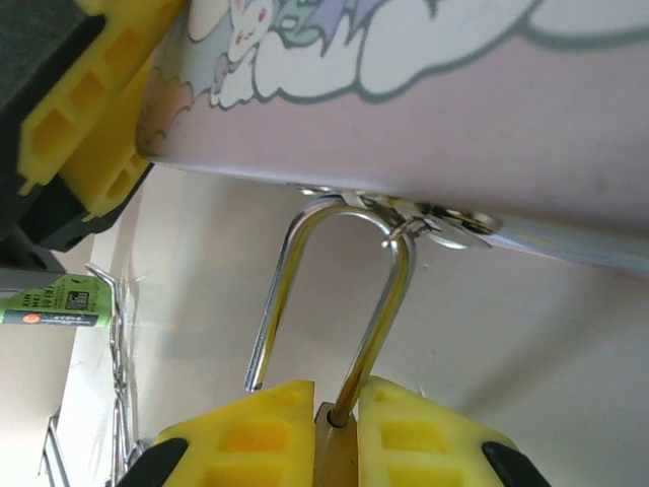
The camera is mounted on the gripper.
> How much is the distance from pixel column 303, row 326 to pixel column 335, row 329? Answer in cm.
1.8 centimeters
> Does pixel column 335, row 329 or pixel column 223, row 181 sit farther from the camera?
pixel column 223, row 181
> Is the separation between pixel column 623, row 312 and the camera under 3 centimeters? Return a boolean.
false
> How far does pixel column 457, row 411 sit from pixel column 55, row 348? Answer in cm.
60.0 centimeters
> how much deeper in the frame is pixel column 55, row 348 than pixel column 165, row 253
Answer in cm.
24.5 centimeters
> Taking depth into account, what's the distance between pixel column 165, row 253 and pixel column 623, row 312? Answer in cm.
27.8 centimeters
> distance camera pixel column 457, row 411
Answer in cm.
10.3 centimeters
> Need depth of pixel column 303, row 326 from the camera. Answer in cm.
15.7 centimeters
